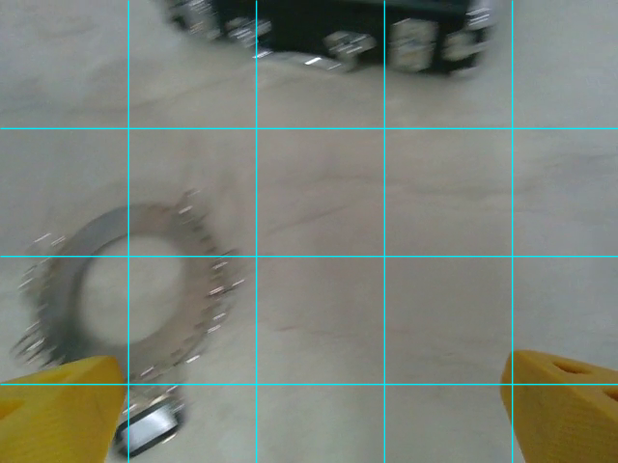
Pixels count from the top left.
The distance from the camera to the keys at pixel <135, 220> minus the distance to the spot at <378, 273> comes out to 0.04 metres.
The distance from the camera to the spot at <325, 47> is 0.33 metres.
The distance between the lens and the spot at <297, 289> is 0.26 metres.
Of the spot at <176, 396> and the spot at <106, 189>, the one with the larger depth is the spot at <106, 189>.
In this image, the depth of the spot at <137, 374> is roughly 0.25 metres.
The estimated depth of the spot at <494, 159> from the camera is 0.29 metres.
